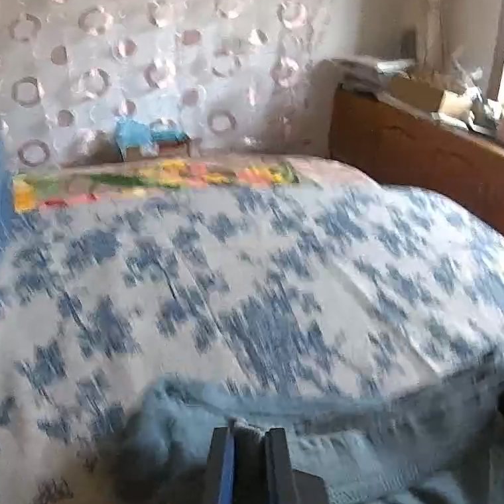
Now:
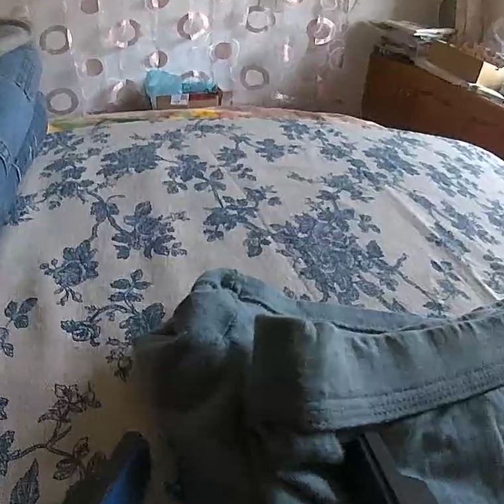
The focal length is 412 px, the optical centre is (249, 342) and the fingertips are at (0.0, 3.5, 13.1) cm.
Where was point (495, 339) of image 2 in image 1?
[426, 415]
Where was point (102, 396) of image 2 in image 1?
[74, 488]
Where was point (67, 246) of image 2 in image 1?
[38, 344]
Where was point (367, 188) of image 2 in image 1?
[313, 262]
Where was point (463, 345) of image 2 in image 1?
[394, 424]
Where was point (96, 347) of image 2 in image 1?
[67, 444]
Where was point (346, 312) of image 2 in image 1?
[281, 402]
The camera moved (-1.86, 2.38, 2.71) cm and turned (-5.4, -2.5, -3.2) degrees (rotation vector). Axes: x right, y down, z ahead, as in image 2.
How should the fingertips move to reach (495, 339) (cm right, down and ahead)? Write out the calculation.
In image 1: (426, 415)
Lens distortion: too large to triangulate
Depth ~ 14.8 cm
Right of the camera ~ 10.1 cm
Down from the camera ~ -0.2 cm
From the fingertips = (right, down, depth) - fingertips = (10.1, -0.2, 14.8) - (0.0, 3.5, 13.1) = (10.1, -3.7, 1.7) cm
If I closed now, would that point be between the fingertips? no
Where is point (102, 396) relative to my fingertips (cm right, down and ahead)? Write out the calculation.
In image 1: (74, 488)
Lens distortion: too large to triangulate
Depth ~ 13.6 cm
Right of the camera ~ -5.1 cm
Down from the camera ~ 1.9 cm
From the fingertips = (right, down, depth) - fingertips = (-5.1, 1.9, 13.6) - (0.0, 3.5, 13.1) = (-5.1, -1.6, 0.5) cm
If I closed now, would that point be between the fingertips? no
